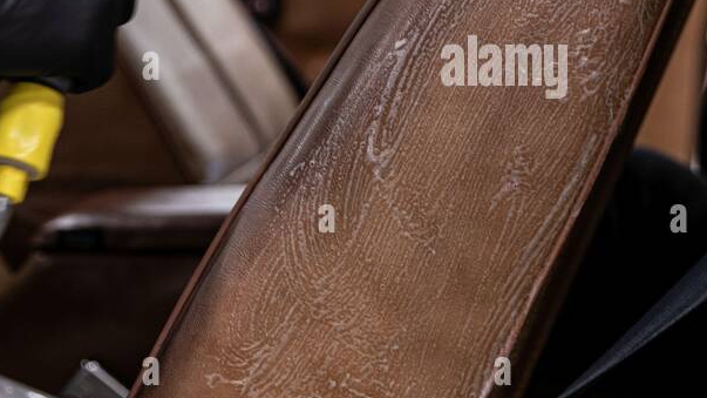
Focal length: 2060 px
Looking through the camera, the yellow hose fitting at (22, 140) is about 39 inches away.
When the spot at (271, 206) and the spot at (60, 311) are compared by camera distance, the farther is the spot at (60, 311).
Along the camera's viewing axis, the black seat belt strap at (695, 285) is 39 inches out.
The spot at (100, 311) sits 55 inches from the camera.
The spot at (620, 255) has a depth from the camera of 52 inches.
